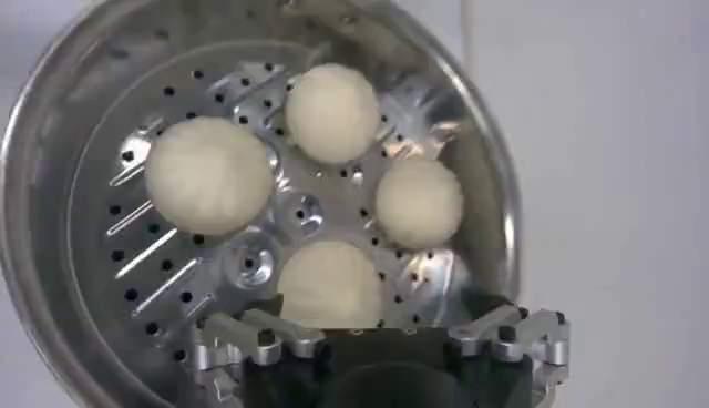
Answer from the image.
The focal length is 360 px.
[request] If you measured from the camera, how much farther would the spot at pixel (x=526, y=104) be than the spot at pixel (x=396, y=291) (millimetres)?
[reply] 219 millimetres
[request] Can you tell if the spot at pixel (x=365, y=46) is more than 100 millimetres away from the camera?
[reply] yep
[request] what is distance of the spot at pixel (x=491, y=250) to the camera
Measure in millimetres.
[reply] 271 millimetres
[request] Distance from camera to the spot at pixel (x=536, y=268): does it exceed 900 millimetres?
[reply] nope
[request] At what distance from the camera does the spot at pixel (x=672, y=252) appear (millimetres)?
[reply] 455 millimetres
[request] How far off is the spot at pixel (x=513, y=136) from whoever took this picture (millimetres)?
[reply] 518 millimetres
